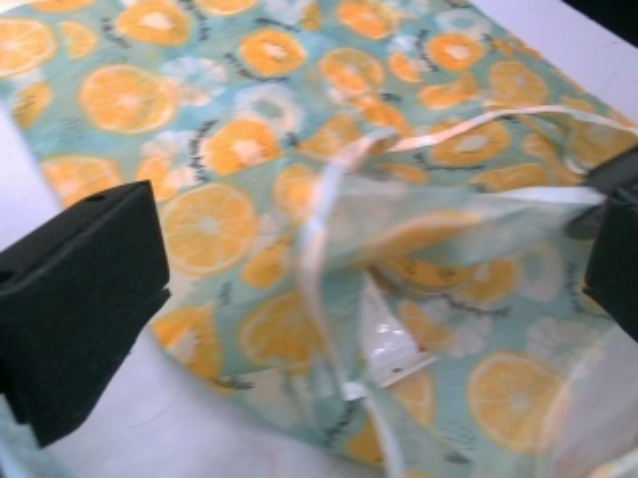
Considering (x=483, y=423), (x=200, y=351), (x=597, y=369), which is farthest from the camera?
(x=597, y=369)

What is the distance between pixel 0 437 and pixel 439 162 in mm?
253

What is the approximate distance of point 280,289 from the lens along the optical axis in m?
0.167

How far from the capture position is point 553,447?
8.17 inches

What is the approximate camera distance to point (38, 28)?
27.2 centimetres

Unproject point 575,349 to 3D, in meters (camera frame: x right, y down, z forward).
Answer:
(0.144, 0.062, 0.233)

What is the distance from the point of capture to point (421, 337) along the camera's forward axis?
223mm

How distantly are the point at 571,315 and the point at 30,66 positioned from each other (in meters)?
0.344

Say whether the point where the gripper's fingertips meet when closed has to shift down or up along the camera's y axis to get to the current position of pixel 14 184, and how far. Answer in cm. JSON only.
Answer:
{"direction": "up", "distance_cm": 2.4}

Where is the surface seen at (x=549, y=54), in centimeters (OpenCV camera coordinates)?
(20.7, -16.6, 37.3)

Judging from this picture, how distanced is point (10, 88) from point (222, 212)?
13.9 centimetres

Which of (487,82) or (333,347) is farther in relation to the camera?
(487,82)

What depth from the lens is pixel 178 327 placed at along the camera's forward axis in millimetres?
201

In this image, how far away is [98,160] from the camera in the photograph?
0.241 meters

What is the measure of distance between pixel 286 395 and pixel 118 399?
0.235 feet

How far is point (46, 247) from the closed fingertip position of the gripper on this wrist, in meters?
0.066

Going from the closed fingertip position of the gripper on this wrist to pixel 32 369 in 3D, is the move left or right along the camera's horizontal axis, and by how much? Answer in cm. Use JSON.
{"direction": "left", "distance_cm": 5.0}

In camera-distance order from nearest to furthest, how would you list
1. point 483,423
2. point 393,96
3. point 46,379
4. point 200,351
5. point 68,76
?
point 46,379, point 200,351, point 483,423, point 68,76, point 393,96

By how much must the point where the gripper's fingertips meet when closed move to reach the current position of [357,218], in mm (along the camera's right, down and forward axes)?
(2, -3, 42)

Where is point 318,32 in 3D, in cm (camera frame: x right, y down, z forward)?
(0.0, -15.7, 32.9)

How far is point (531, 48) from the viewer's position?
14.36 inches

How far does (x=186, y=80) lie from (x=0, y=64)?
9.9 cm

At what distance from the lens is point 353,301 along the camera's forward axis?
160 mm

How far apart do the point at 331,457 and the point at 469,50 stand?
0.319 metres

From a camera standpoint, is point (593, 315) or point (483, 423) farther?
point (593, 315)

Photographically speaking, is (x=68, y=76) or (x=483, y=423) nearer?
(x=483, y=423)

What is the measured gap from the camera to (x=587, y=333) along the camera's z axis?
0.781 feet
